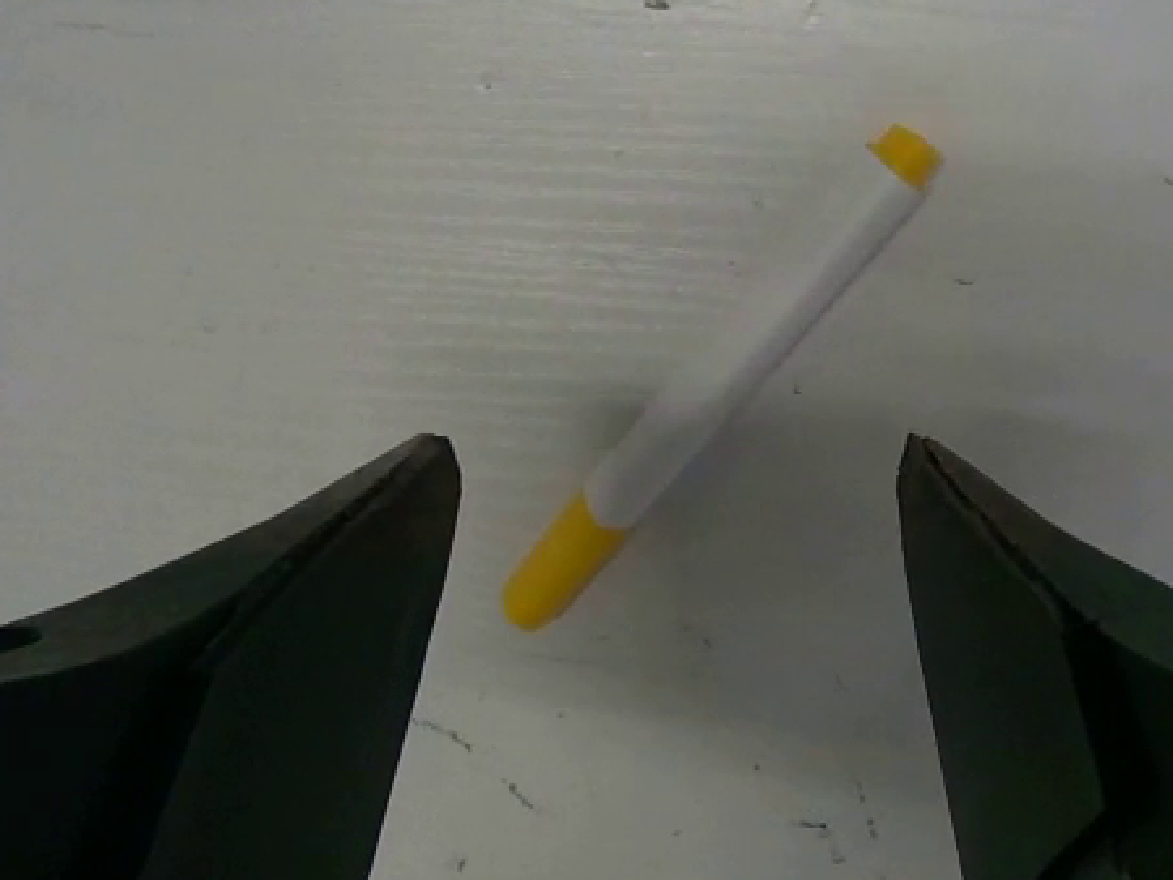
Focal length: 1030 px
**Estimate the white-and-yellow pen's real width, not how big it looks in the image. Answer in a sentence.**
I'd say 0.5 in.

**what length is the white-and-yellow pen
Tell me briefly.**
around 5.0 in

